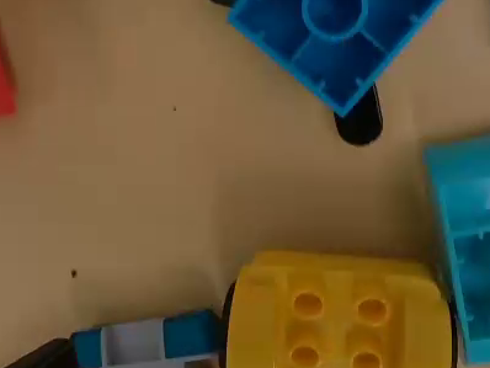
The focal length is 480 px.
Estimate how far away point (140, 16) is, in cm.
12.8
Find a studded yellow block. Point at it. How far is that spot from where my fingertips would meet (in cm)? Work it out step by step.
Where the fingertips would meet: pixel (287, 363), depth ≈ 9.5 cm
Studded yellow block: pixel (341, 357), depth ≈ 12.2 cm
Forward = object depth − fingertip depth = 12.2 − 9.5 = 2.7 cm
Right of the fingertips ≈ 1.4 cm
Down from the fingertips ≈ 0.8 cm
Total distance = √(forward² + right² + down²) = √(2.7² + 1.4² + 0.8²) = 3.1 cm
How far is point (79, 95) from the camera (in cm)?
13.8
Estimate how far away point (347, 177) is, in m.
0.136
